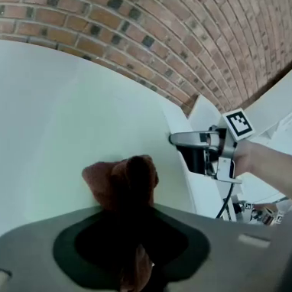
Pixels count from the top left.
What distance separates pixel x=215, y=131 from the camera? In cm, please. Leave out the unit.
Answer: 24.2
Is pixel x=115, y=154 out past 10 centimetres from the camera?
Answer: yes
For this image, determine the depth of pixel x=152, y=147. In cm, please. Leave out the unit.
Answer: 21.3
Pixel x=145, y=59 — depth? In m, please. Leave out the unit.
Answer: 0.435
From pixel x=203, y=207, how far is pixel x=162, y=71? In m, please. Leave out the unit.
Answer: 0.588
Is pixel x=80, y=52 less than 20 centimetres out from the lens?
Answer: no
